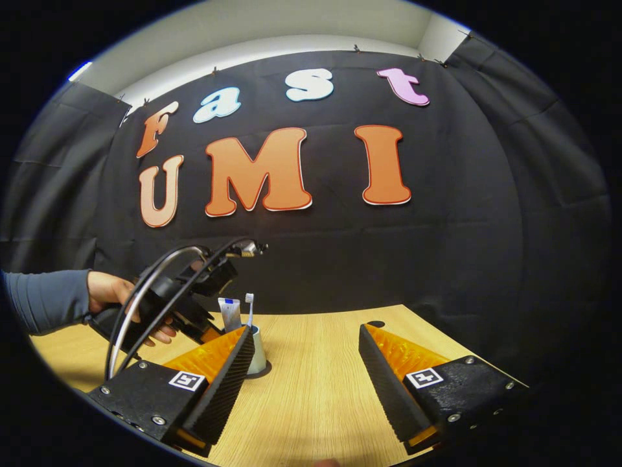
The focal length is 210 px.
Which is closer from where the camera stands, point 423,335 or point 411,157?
point 423,335

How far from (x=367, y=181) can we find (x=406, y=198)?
129mm

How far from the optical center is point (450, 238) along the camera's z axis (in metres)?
0.543

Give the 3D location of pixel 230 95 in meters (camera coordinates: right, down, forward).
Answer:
(-0.318, -0.643, 0.612)

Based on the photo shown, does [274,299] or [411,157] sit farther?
[274,299]

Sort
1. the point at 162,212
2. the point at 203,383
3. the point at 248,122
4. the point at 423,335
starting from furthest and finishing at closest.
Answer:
the point at 162,212
the point at 248,122
the point at 423,335
the point at 203,383

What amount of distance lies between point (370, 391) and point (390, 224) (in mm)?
484

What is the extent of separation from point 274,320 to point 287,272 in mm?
182

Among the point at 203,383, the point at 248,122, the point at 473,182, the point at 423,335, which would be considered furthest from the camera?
the point at 248,122

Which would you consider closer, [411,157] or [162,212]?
[411,157]

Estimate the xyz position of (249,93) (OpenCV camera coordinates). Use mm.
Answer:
(-232, -623, 602)

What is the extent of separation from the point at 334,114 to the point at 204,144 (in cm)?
47.3

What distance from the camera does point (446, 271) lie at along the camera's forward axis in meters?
0.553

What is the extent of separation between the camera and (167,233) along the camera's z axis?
676 mm

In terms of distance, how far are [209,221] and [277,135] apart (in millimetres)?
393

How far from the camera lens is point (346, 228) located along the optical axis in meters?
0.588

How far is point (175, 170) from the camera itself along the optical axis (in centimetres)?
64.8

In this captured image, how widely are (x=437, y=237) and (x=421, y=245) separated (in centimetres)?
6.1

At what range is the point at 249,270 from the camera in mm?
638

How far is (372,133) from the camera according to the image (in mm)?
554

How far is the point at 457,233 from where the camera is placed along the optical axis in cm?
53.7

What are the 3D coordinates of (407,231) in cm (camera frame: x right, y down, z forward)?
(28.3, -0.7, 56.4)

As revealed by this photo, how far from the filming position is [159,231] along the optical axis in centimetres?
68.4
